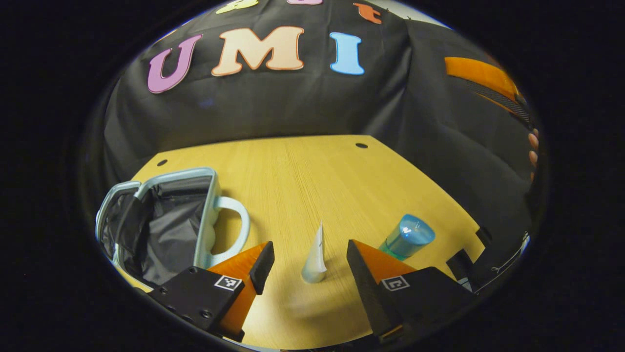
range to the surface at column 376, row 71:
503 millimeters
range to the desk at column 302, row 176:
402 millimeters
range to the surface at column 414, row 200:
334 millimeters
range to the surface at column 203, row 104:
440 millimeters
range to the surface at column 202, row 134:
534 millimeters
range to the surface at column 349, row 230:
262 millimeters
